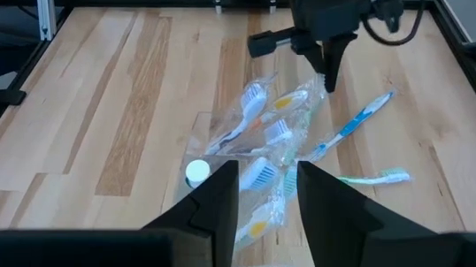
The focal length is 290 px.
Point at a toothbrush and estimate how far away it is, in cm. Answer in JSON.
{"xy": [259, 174], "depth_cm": 17.8}
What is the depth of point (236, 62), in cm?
48.1
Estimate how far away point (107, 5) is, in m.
0.577
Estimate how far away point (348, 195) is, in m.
0.074
